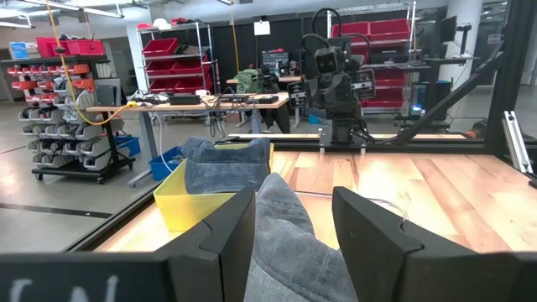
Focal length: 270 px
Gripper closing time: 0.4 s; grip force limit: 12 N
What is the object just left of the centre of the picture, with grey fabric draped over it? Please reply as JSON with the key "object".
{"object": "yellow bin"}
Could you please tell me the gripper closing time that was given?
0.4 s
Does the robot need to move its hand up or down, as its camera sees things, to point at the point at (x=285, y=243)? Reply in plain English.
Should be down.
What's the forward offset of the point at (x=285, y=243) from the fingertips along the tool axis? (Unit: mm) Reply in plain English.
70 millimetres more.
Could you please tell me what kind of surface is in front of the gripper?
A light wooden tabletop
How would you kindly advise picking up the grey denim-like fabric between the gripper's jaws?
Pinch a fold and lift slowly
